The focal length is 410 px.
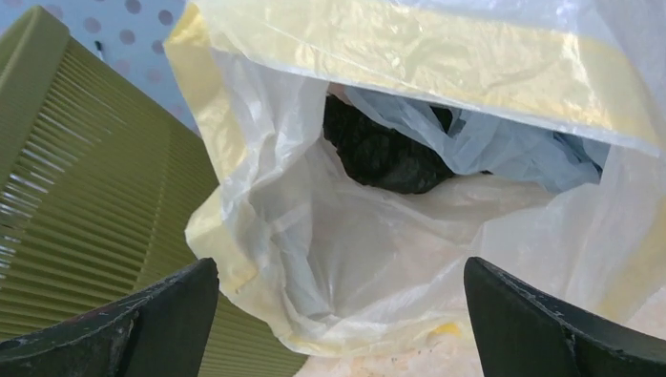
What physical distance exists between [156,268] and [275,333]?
0.112m

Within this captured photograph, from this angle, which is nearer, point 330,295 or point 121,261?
point 121,261

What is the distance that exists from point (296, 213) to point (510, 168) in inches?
5.73

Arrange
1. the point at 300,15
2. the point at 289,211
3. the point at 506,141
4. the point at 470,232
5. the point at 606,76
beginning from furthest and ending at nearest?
the point at 470,232
the point at 289,211
the point at 506,141
the point at 300,15
the point at 606,76

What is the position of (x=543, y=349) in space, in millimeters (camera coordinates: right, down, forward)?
(46, 35, 86)

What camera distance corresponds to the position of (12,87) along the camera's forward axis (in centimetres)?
22.1

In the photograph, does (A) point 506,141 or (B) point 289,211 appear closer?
(A) point 506,141

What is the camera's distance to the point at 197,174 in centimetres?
32.1

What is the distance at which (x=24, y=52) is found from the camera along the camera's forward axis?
0.777 ft

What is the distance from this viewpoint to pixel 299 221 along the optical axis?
29.7 centimetres

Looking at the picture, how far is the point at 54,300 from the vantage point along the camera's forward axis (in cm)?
21.5

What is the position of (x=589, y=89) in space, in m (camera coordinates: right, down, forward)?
(0.081, -0.031, 0.127)

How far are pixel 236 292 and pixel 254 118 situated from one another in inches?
4.48

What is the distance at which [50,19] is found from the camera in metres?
0.265

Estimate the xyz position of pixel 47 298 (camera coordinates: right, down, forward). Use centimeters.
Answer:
(-14.6, 5.6, 21.3)

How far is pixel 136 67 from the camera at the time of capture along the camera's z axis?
24.64 inches

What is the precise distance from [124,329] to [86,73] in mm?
238

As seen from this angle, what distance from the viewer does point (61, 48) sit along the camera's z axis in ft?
0.858

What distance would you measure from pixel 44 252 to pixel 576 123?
24.6cm

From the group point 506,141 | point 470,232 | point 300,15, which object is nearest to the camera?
point 300,15

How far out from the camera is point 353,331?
13.32 inches

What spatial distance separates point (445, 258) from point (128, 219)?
24.4 cm

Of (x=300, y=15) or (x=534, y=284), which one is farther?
(x=534, y=284)
